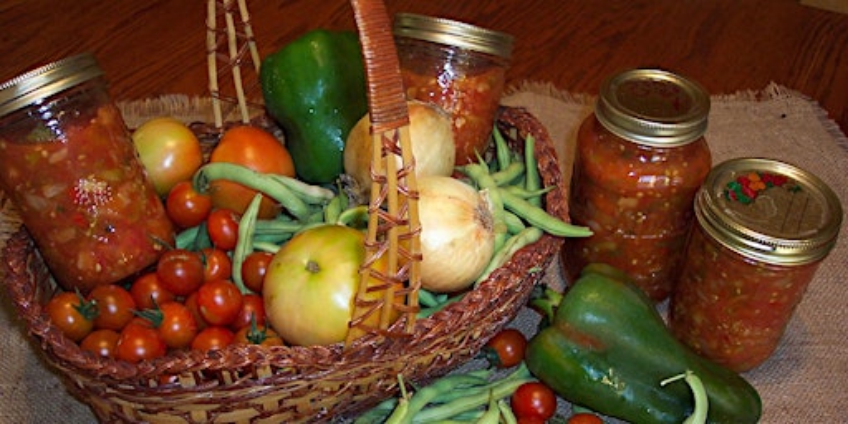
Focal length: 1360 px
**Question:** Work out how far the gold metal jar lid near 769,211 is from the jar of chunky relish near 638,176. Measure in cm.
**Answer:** Approx. 8.4 cm

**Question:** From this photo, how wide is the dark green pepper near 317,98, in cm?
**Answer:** Approx. 6.9 cm

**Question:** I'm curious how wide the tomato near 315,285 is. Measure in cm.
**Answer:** Approx. 7.7 cm

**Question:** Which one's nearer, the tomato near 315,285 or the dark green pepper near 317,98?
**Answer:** The tomato

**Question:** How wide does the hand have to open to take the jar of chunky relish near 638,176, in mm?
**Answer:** Approx. 82 mm

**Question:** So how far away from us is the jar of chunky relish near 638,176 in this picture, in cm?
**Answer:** Approx. 86.4 cm

